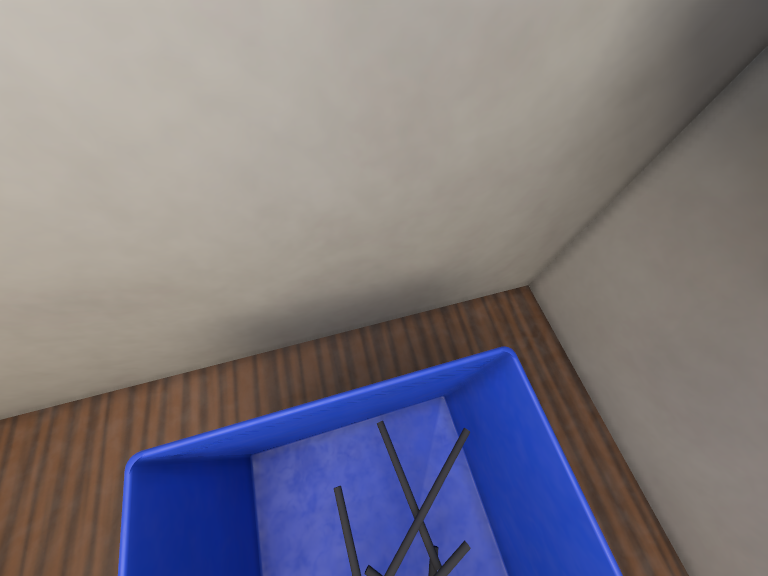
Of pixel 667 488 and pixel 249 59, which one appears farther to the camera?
pixel 667 488

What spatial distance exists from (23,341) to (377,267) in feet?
2.284

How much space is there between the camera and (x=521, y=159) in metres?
0.541

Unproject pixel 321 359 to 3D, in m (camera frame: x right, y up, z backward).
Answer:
(-0.200, -0.229, -1.002)

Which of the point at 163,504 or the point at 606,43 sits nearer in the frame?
the point at 606,43

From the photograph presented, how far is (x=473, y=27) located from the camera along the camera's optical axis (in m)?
0.334

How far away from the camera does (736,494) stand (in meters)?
0.653

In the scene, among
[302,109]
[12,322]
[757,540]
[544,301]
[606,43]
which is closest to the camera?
[302,109]

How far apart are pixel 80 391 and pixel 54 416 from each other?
0.419 ft

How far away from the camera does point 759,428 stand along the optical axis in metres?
0.590

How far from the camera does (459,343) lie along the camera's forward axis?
1.051 m

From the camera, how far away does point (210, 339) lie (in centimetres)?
81.0

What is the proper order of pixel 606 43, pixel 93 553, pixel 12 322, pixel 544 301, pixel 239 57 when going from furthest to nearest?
1. pixel 544 301
2. pixel 93 553
3. pixel 12 322
4. pixel 606 43
5. pixel 239 57

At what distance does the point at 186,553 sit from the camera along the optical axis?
49.5cm

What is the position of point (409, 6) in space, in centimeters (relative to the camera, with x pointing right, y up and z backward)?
(2.5, 27.1, -30.1)

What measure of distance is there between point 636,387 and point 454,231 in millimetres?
654

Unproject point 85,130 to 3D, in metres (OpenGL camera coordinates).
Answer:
(-0.300, 0.158, -0.315)

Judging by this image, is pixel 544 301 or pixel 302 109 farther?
pixel 544 301

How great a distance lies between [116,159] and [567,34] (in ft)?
1.765

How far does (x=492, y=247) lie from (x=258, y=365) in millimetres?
778

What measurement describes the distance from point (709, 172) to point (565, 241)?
0.350 m

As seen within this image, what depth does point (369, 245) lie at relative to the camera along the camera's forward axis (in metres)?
0.639

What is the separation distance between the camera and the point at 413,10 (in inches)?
12.00
